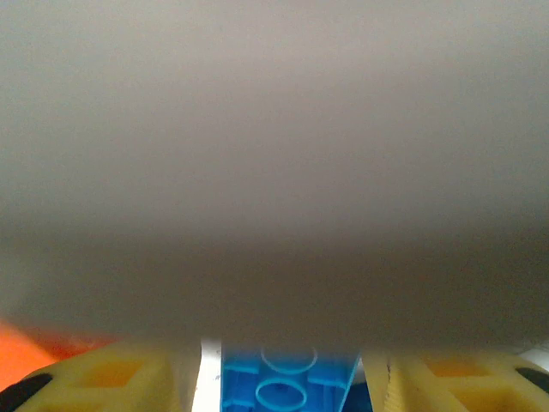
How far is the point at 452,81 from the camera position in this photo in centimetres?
6.6

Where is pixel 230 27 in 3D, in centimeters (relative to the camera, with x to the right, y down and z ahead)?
(-0.9, -3.5, 6.5)

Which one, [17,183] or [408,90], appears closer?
[408,90]

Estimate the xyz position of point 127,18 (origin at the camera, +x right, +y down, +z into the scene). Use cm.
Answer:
(-3.0, -3.8, 6.7)

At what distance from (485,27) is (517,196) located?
36 mm

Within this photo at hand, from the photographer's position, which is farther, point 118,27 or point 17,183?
point 17,183

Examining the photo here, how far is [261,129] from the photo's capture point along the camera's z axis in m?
0.07

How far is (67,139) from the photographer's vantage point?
0.267 ft

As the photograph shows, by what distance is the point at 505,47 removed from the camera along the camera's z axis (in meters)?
0.06

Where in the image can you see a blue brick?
(287, 386)

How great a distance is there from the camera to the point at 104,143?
8.1cm

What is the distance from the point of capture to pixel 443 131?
0.07 m

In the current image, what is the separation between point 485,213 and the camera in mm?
73

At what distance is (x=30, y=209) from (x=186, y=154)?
49mm

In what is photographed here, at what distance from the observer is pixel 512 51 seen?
0.204 feet

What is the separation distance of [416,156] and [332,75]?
2.6cm

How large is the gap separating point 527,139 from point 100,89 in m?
0.09
